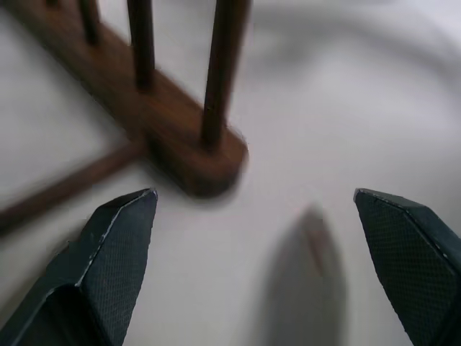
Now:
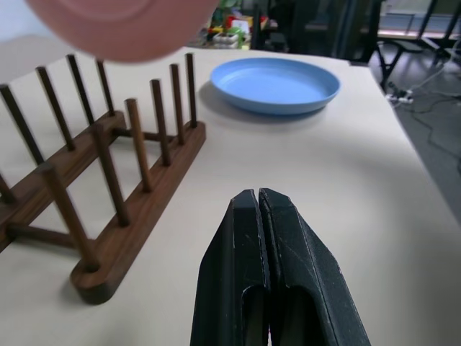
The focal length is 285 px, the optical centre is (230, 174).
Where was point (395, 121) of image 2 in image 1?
out of view
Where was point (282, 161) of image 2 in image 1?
[321, 37]
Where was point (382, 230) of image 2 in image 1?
[425, 146]
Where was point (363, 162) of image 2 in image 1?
[427, 70]
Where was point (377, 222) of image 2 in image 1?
[421, 136]
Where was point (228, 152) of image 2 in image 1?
[256, 9]
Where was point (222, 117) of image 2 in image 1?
out of view
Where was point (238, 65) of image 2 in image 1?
out of view
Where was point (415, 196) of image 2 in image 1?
out of view
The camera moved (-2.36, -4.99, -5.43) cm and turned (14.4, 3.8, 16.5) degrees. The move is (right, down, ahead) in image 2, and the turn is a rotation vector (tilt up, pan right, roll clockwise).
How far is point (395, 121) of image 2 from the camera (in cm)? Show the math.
Match in image 1: out of view, so can't triangulate
Depth ≈ 38.5 cm
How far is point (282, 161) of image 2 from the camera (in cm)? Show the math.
Match in image 1: (321, 37)
Lens distortion: small
With the camera's turn undone = (321, 37) rotated by (-14.4, -3.8, -16.5) degrees = (265, 103)
Disparity in y = 103 - 161 = -58 px
Pixels from centre = 103 - 174 = -71 px
Depth = (focal length × move down - pixels from centre × move ahead) / disparity = (285 × (-4.99) - (-71) × (-5.43)) / (-58) = (-1422.15 - 385.53) / (-58) = -1807.68 / (-58) = 31.2 cm
